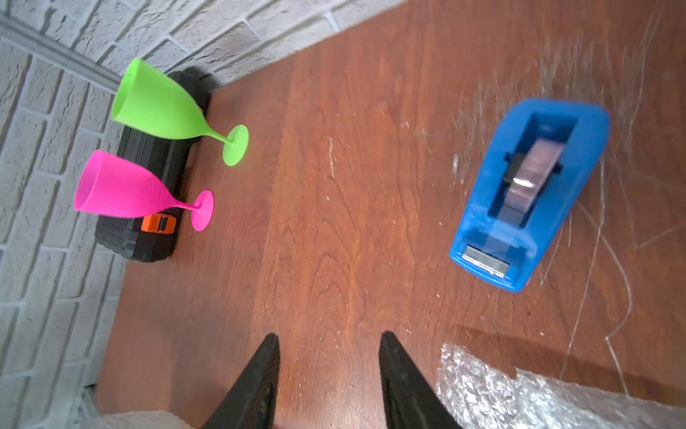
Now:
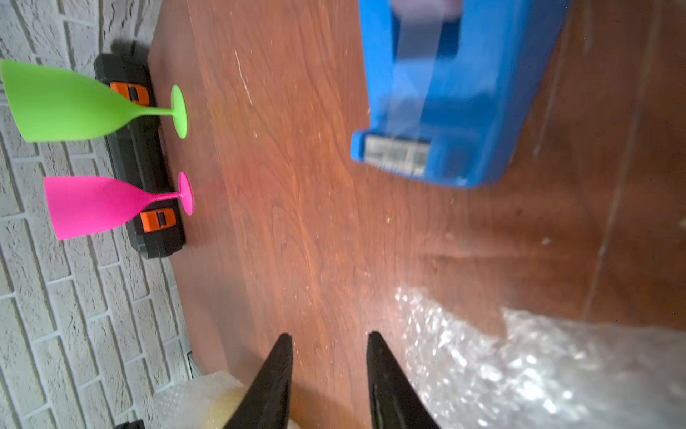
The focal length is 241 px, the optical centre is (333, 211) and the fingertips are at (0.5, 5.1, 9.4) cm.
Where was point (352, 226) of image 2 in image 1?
[404, 291]
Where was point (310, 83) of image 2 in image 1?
[397, 188]
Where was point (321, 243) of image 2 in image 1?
[369, 298]
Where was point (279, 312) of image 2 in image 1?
[292, 351]
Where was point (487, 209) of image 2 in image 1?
[510, 306]
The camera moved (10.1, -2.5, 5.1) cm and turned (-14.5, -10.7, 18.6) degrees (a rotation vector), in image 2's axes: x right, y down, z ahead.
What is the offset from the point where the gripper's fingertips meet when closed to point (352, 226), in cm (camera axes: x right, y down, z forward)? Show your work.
Same point in image 1: (404, 291)
Lens distortion: small
Without the rotation = (404, 291) rotated by (14.5, 10.7, -18.6) degrees = (465, 197)
Parallax in x = 465 - 352 = 113 px
Pixels from centre = 465 - 333 = 132 px
Depth = (focal length * move right - pixels from centre * move ahead) / parallax = (241 * 10.1 - 132 * 5.1) / 113 = (2434.1 - 673.2) / 113 = 1760.9 / 113 = 15.6 cm
Right of the camera = (x - centre x) * depth / focal length = (352 - 333) * 15.6 / 241 = 1.2 cm
Down from the camera = (y - centre y) * depth / focal length = (226 - 211) * 15.6 / 241 = 1.0 cm
Offset = (right, down, depth) - fingertips = (1.2, 1.0, 15.6) - (0.5, 5.1, 9.4) = (0.7, -4.1, 6.2) cm
Between the fingers? no
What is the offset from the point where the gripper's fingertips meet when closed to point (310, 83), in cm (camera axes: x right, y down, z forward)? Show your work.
Same point in image 1: (397, 188)
Lens distortion: small
Without the rotation = (397, 188) rotated by (14.5, 10.7, -18.6) degrees = (431, 90)
Parallax in x = 431 - 310 = 121 px
Pixels from centre = 431 - 333 = 98 px
Depth = (focal length * move right - pixels from centre * move ahead) / parallax = (241 * 10.1 - 98 * 5.1) / 121 = (2434.1 - 499.8) / 121 = 1934.3 / 121 = 16.0 cm
Right of the camera ≈ -1.5 cm
Down from the camera ≈ -8.0 cm
Offset = (right, down, depth) - fingertips = (-1.5, -8.0, 16.0) - (0.5, 5.1, 9.4) = (-2.0, -13.1, 6.6) cm
Between the fingers? no
